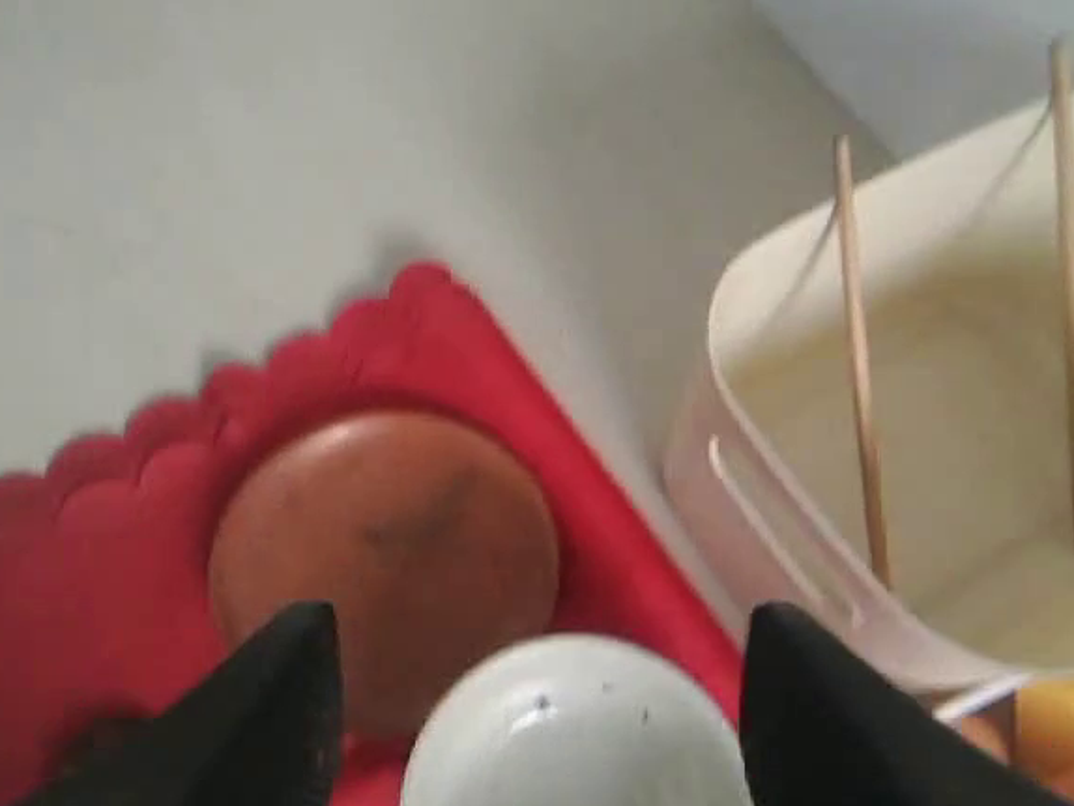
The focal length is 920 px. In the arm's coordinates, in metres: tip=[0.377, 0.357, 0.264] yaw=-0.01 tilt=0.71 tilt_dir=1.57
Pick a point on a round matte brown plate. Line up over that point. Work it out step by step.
Round matte brown plate: pixel (395, 515)
Where the gripper would land: (528, 730)
Error right in the image ≈ -0.061 m
Error up in the image ≈ 0.091 m
Image right, in the arm's axes = (cos(yaw), sin(yaw)) = (cos(-0.01), sin(-0.01)) = (1.000, -0.010)
Image up, in the arm's axes = (-sin(yaw), cos(yaw)) = (0.010, 1.000)
Move = error right × image right + error up × image up = -0.061 × (1.000, -0.010) + 0.091 × (0.010, 1.000) = (-0.060, 0.092) m
Target = tip + move = (0.377, 0.357) + (-0.060, 0.092) = (0.317, 0.449) m
Length of the move = √((-0.060)² + 0.092²) = 0.110 m
Lined up before the move (within 0.02 m)? 0.110 ≥ 0.02, so no
